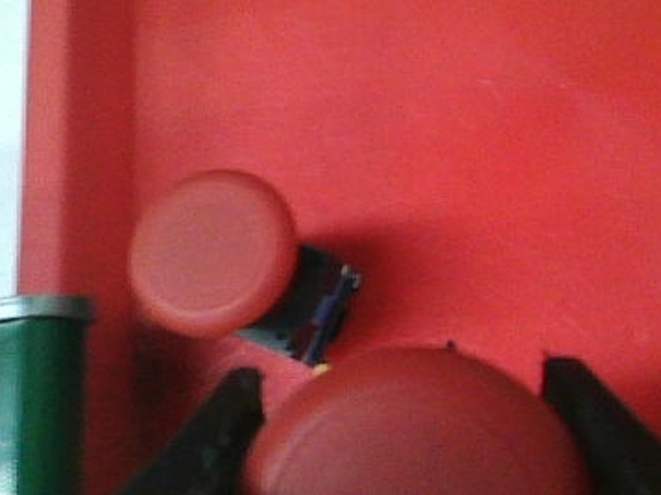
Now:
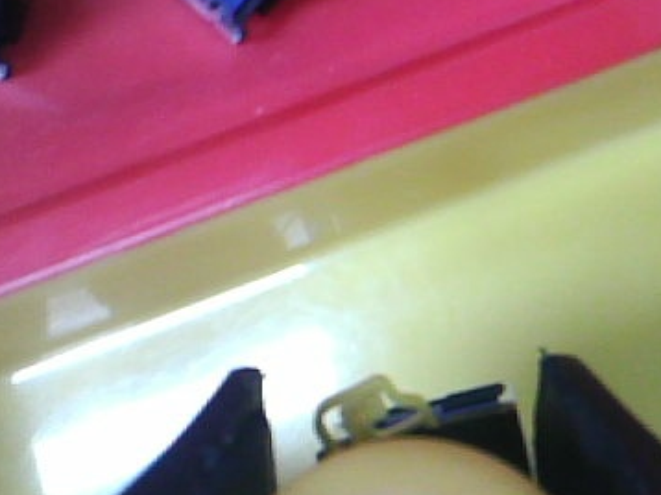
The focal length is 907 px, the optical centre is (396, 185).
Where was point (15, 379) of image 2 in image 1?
out of view
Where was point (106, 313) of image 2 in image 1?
out of view
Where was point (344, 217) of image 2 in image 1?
out of view
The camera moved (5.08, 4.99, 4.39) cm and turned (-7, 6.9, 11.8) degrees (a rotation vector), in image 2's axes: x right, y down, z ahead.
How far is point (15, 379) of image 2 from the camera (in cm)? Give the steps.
Match in image 1: out of view, so can't triangulate
Depth ≈ 21.5 cm
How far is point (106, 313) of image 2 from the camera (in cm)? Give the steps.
Match in image 1: out of view, so can't triangulate
Depth ≈ 20.9 cm
